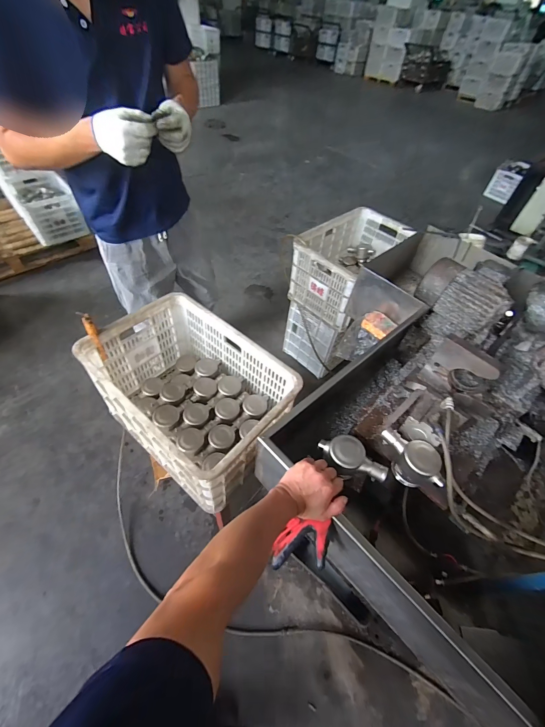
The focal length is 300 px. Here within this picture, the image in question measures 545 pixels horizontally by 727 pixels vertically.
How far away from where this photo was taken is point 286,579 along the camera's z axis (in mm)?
1218

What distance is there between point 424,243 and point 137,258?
3.824 ft

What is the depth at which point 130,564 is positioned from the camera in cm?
122.5

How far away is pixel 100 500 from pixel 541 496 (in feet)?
5.277

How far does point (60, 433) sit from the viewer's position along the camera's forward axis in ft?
5.226

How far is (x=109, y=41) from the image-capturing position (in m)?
0.706

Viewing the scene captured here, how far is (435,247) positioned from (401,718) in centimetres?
171.6

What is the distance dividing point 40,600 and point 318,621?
1047 mm

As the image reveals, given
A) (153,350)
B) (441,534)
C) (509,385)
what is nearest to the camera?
(441,534)

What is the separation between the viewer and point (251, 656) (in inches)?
42.10

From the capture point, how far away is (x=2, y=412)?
162.2 centimetres

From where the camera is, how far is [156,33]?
778mm

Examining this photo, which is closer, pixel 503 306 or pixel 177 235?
pixel 503 306

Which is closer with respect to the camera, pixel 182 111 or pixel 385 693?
pixel 182 111

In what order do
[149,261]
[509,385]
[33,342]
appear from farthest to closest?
[33,342], [149,261], [509,385]

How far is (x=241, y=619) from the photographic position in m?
1.115

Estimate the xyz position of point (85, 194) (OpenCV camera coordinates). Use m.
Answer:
(-0.570, -0.517, 0.917)

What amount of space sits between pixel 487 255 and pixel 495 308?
46.0cm

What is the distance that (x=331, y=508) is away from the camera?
535 millimetres

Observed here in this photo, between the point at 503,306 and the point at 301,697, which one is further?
the point at 301,697

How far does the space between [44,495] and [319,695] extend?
1.337 metres

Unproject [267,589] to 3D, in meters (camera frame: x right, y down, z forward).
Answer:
(-0.019, 0.895, 1.189)

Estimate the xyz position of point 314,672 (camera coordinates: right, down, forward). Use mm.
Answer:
(150, 1106, 1076)
